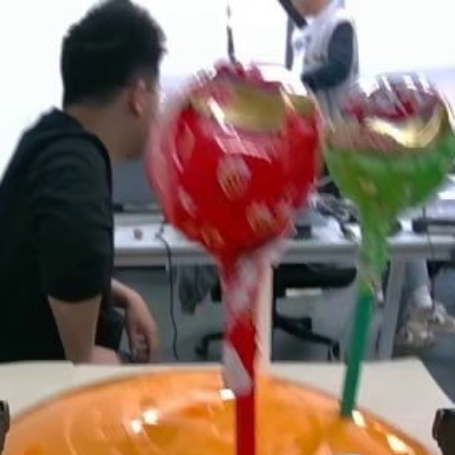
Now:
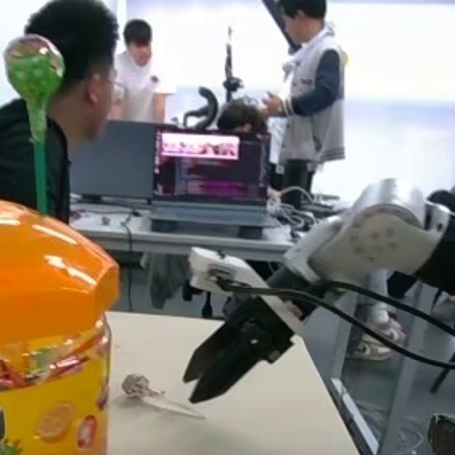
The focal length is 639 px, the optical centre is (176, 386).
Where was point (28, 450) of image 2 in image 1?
out of view
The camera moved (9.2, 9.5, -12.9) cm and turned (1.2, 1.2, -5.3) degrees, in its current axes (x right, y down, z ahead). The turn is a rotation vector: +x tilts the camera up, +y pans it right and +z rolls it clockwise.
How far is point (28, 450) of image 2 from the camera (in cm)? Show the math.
Same point in image 1: out of view, so can't triangulate
Depth ≈ 27.1 cm
